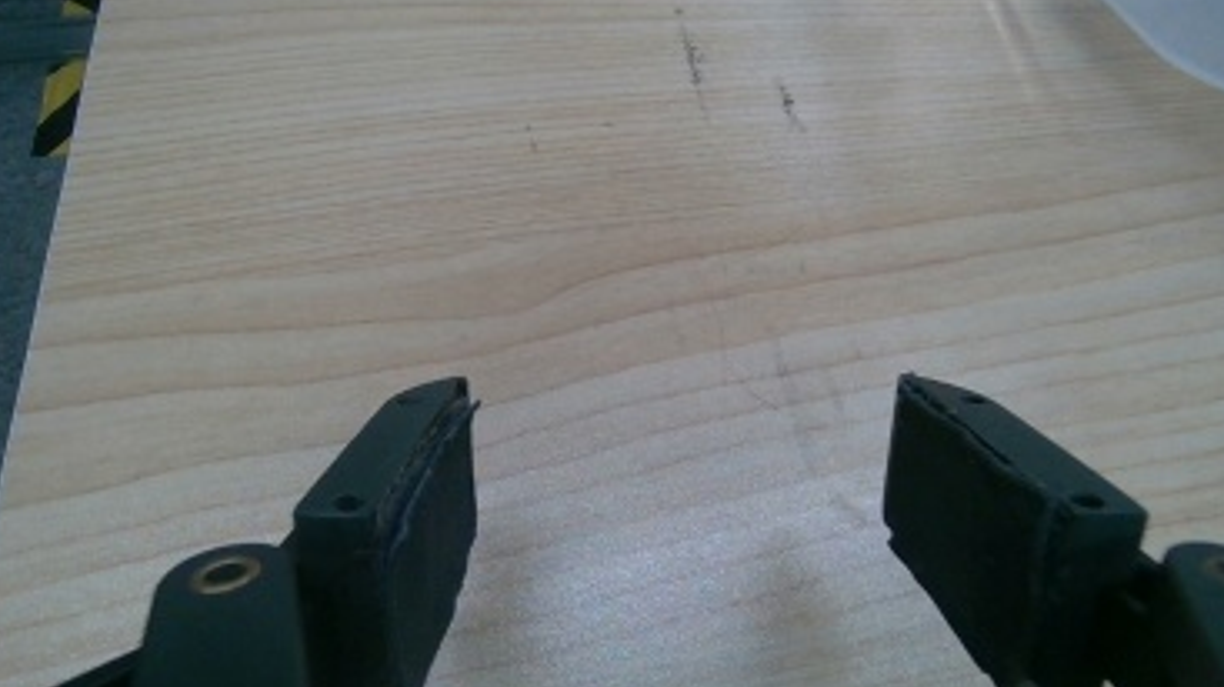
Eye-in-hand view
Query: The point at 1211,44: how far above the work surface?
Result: ~1.9 cm
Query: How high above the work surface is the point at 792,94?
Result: ~0.0 cm
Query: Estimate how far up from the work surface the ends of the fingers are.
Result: ~2.1 cm
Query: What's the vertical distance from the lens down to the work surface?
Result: ~12.5 cm
